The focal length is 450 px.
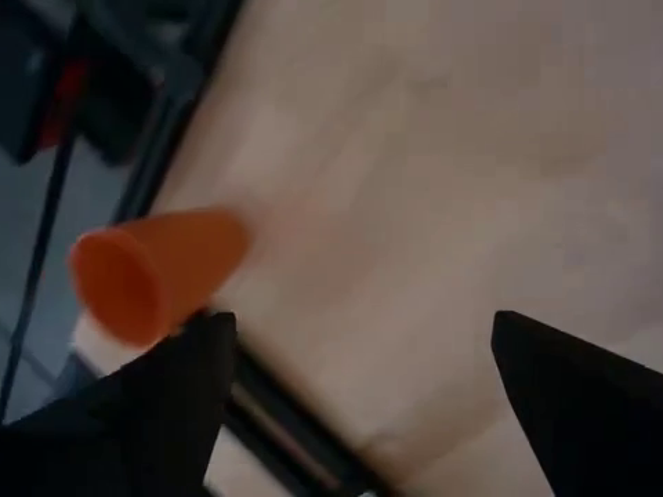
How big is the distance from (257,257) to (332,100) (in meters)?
0.12

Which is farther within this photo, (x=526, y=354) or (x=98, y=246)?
(x=98, y=246)

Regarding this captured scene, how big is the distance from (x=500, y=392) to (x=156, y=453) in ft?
0.86

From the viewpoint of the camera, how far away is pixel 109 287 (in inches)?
10.35

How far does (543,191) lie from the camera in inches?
9.44

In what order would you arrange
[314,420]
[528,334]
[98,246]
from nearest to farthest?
[528,334] < [98,246] < [314,420]

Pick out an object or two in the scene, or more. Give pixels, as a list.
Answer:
- orange cup [154, 271]

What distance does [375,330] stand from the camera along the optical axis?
1.000 feet

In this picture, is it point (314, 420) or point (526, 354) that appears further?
point (314, 420)

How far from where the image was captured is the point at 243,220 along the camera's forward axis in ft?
1.05

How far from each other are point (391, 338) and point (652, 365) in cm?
14.6

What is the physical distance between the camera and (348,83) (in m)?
0.26

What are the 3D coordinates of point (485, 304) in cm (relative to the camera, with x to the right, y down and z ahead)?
(9.2, 3.4, 27.0)

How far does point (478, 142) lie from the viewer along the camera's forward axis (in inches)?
9.65

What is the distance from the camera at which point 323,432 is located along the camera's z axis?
0.35 m

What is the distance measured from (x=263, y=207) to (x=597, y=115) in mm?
202

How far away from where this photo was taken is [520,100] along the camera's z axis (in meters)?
0.23

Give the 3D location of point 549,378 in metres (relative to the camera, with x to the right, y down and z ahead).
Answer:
(0.041, 0.024, 0.084)
